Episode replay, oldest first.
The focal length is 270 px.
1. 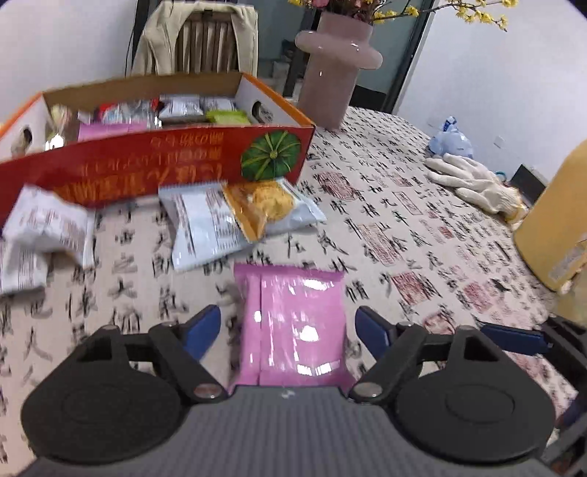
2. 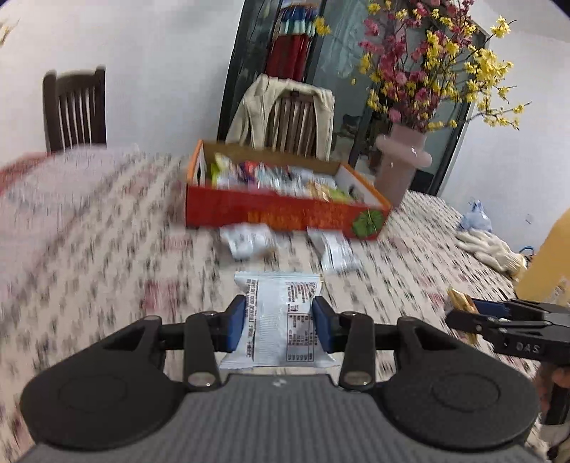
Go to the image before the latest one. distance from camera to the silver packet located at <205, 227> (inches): 8
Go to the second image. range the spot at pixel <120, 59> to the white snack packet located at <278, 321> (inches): 69
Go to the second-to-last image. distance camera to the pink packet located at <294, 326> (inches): 5
